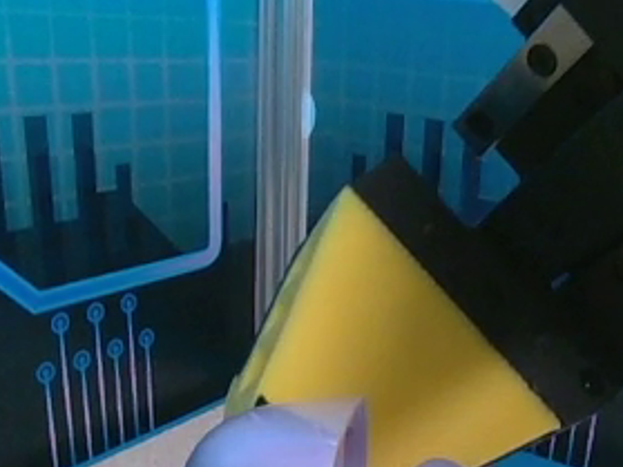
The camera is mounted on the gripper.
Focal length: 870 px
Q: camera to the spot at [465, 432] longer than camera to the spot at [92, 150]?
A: no
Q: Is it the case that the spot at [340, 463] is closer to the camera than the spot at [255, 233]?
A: yes
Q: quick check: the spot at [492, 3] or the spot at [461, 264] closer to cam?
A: the spot at [461, 264]
